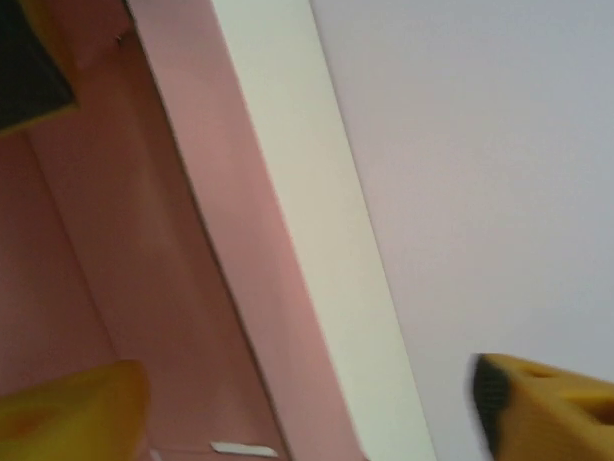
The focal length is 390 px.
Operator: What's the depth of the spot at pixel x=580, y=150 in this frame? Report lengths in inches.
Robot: 14.3 inches
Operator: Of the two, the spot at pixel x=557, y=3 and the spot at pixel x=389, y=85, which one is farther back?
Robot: the spot at pixel x=389, y=85
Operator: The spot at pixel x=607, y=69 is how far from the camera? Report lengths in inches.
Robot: 13.4 inches
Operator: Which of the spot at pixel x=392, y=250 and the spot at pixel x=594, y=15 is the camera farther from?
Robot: the spot at pixel x=392, y=250
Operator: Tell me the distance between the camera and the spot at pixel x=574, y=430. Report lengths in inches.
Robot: 2.4 inches
